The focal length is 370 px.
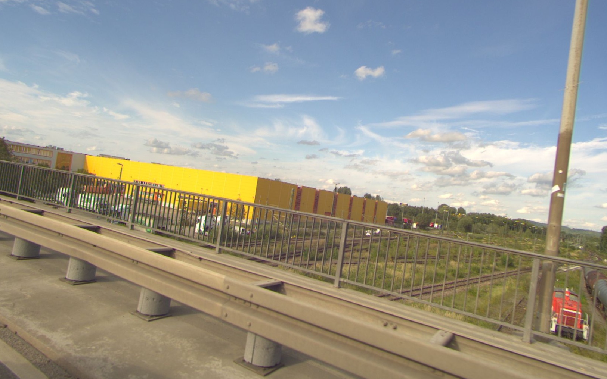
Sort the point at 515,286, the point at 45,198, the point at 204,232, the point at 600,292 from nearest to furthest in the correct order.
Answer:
the point at 600,292 → the point at 204,232 → the point at 45,198 → the point at 515,286

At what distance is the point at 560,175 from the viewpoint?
4259mm

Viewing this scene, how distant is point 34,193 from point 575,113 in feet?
40.3

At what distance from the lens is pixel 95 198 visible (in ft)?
29.4

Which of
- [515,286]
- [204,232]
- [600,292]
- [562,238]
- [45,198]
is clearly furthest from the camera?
[515,286]

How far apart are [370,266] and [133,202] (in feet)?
169

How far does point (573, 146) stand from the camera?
14.1 feet

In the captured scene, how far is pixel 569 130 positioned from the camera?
425cm

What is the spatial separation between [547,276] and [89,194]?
942cm

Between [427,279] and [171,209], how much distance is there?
187 ft

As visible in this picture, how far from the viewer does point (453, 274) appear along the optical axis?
6612 centimetres

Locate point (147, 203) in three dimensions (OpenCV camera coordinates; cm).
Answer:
(-333, 30, 807)

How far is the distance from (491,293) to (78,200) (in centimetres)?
5677

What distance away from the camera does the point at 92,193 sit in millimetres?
9028

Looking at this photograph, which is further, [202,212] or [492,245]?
[202,212]

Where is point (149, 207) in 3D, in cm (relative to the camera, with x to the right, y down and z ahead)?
(-325, 37, 797)

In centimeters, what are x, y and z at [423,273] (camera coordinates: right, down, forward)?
(1983, 1349, 6024)

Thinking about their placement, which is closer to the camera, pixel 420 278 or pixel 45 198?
pixel 45 198

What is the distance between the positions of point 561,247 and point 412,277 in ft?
174

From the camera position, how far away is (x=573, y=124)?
13.9 feet

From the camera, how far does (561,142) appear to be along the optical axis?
4279 millimetres

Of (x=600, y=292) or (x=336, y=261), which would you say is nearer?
(x=600, y=292)

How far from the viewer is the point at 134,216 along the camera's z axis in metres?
8.18
